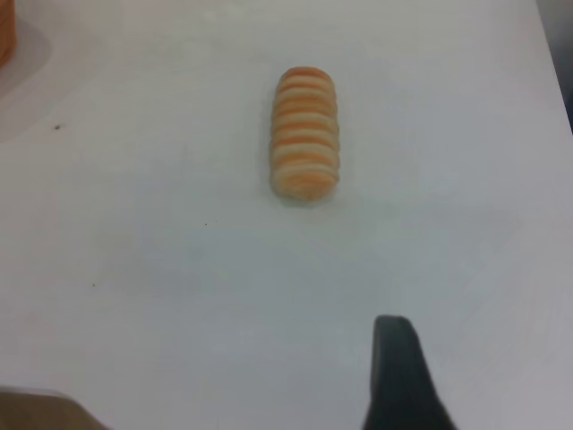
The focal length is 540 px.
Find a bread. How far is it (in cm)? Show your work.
Pixel: (305, 147)
Edges: (272, 134), (337, 134)
Span in pixels = 337 - 272 = 65 px
Actual span ≈ 6.0 cm
Depth = focal length · actual span / span in pixels = 540 · 6.0 / 65 = 49.8 cm
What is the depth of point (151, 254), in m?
0.46
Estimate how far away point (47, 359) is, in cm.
41.0
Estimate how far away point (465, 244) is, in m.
0.48
